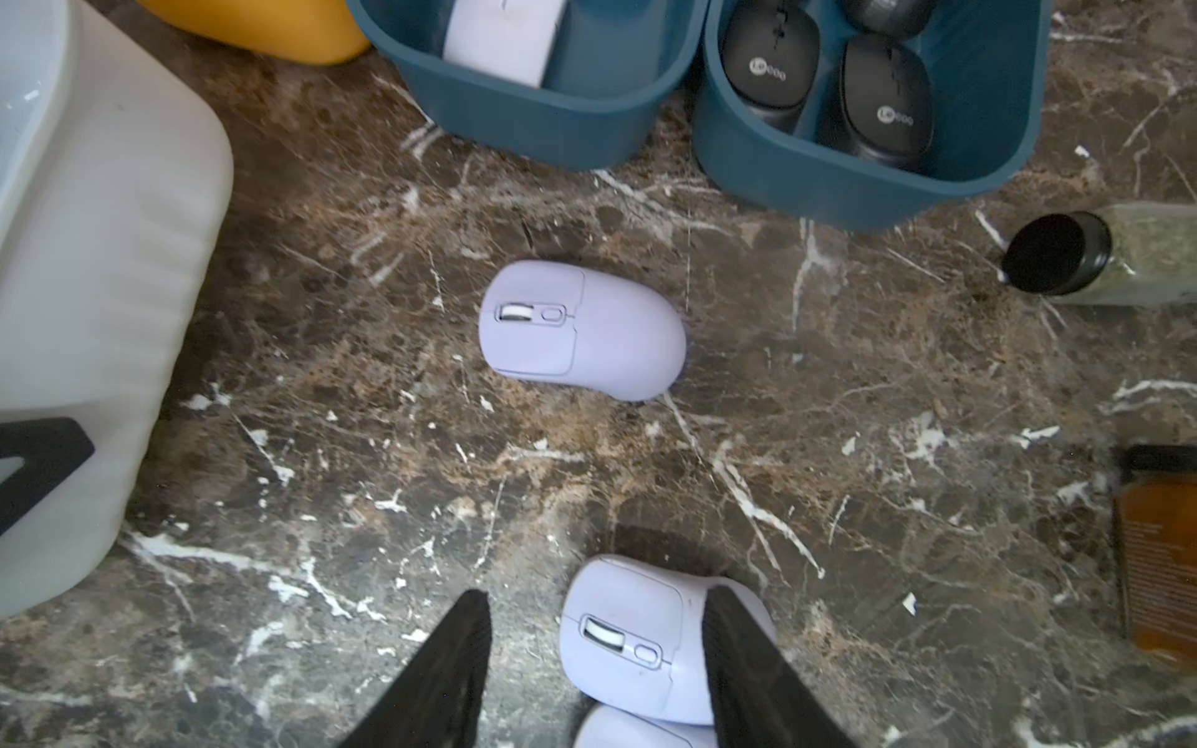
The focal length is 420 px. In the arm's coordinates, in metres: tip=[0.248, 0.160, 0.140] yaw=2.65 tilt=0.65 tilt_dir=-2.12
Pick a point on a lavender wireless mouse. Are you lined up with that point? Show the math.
Lavender wireless mouse: at (571, 325)
Where the gripper would land if lowered vertically: (586, 522)
Gap right in the image ≈ -0.010 m
Gap up in the image ≈ 0.089 m
Image right, in the arm's axes = (cos(yaw), sin(yaw)) = (cos(2.65), sin(2.65)) = (-0.882, 0.472)
Image up, in the arm's axes = (-sin(yaw), cos(yaw)) = (-0.472, -0.882)
Move = gap right · image right + gap up · image up = -0.010 · (-0.882, 0.472) + 0.089 · (-0.472, -0.882) = (-0.033, -0.083) m
New position = tip + move = (0.248, 0.160) + (-0.033, -0.083) = (0.215, 0.077) m
Distance to move = √((-0.033)² + (-0.083)²) = 0.089 m
Lined up (within 0.02 m)? 0.089 ≥ 0.02, so no
